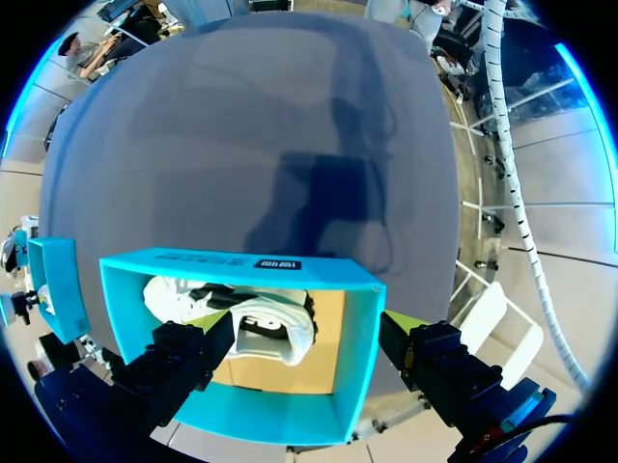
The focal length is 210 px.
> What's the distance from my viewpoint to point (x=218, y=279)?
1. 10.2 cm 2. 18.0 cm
2
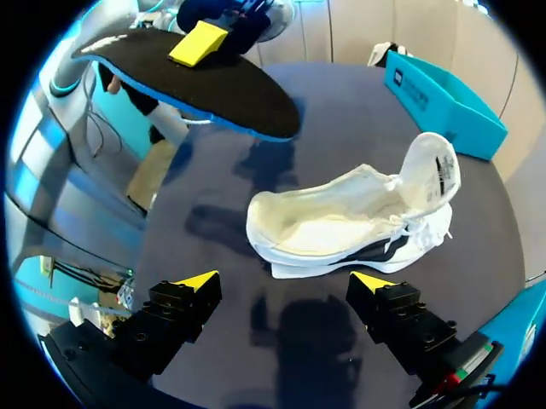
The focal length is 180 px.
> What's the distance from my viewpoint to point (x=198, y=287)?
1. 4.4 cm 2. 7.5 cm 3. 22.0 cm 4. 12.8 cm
2
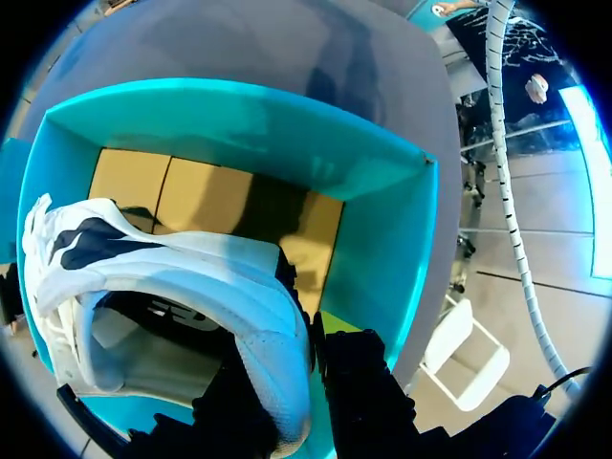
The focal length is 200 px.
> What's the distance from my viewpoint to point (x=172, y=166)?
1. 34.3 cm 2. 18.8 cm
2
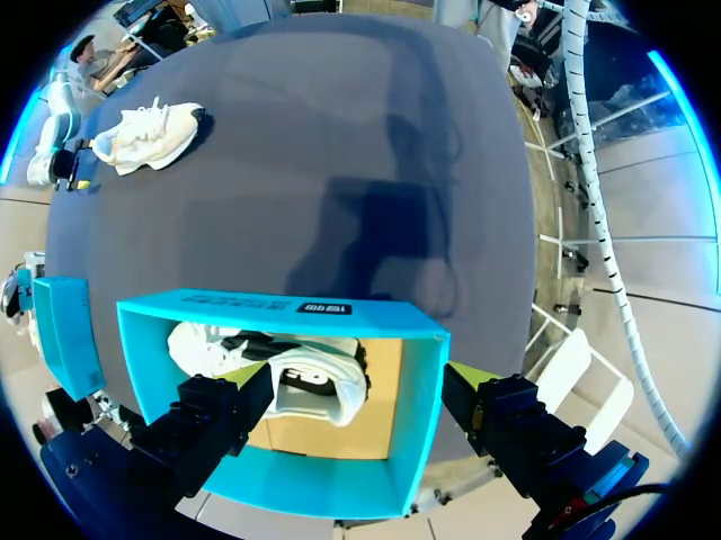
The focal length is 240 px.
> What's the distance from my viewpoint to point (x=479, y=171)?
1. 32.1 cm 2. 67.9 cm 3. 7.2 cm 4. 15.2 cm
1
